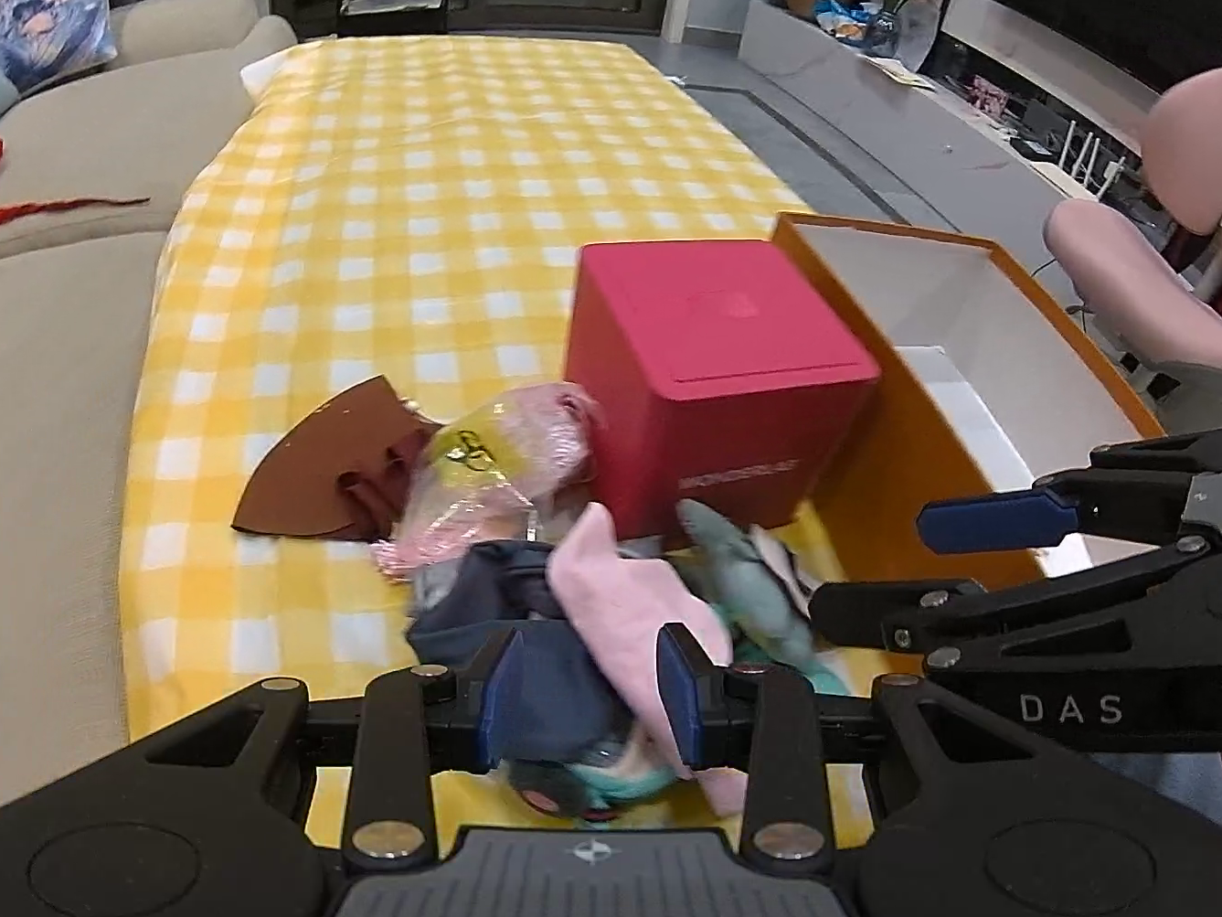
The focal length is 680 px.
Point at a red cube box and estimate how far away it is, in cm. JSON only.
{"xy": [727, 381], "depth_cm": 27.3}
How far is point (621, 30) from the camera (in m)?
2.484
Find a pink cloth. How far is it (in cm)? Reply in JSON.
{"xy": [615, 601], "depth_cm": 25.9}
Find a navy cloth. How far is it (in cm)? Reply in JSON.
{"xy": [554, 704], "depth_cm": 23.9}
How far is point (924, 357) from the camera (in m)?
0.500
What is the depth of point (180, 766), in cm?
6.7
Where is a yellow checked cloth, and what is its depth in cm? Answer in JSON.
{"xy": [402, 208], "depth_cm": 54.0}
